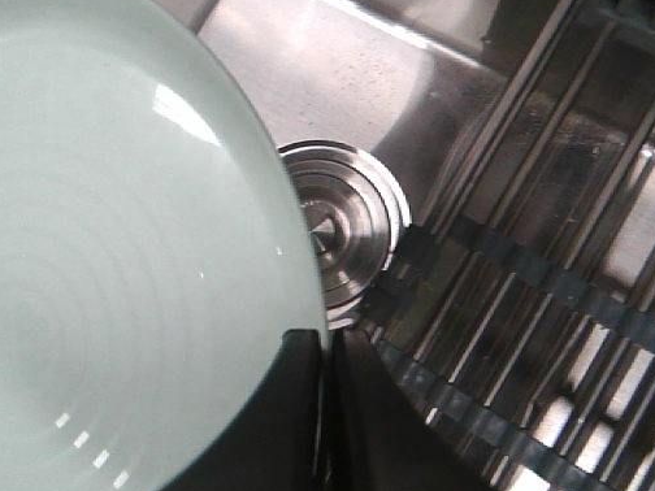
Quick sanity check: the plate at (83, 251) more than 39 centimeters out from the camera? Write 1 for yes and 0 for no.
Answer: 0
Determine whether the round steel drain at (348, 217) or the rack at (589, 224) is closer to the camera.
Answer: The rack
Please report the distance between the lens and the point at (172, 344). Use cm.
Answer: ~15.7 centimeters
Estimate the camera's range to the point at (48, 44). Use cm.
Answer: ~16.6 centimeters
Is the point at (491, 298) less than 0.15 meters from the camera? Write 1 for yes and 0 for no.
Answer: 0
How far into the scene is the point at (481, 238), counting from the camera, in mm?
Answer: ~295 millimeters
